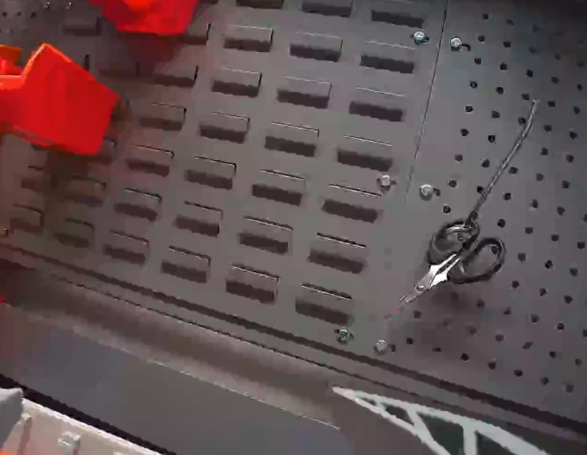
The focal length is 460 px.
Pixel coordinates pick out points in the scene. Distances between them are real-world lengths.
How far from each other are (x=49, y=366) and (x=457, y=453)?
18.67 inches

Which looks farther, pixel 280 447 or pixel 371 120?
pixel 371 120

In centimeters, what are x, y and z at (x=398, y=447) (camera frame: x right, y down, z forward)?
(2.1, 4.1, 8.5)

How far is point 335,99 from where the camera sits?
1.571ft

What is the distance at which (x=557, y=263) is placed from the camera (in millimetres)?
435

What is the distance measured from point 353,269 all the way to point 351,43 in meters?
0.229

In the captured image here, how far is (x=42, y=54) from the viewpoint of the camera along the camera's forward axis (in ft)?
1.165

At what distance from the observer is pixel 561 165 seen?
1.465 ft

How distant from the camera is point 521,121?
0.457 metres

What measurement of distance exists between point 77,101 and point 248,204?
20.4 cm

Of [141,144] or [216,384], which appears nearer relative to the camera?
[216,384]

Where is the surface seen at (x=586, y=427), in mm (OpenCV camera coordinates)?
(280, 178, 414)

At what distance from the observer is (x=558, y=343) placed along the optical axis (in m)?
0.424

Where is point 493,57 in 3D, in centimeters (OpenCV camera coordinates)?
(19.8, -16.6, 46.9)

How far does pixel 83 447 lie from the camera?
29.1 centimetres

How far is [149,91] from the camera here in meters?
0.502

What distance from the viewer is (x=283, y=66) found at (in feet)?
1.605

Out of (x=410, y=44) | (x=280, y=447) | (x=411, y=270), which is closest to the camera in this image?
(x=280, y=447)

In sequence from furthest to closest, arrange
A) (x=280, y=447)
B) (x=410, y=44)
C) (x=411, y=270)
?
(x=410, y=44) → (x=411, y=270) → (x=280, y=447)

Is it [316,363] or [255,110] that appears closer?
[316,363]

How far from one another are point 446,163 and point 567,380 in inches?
8.95

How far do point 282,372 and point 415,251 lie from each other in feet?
0.571

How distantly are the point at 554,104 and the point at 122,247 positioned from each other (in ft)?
1.503
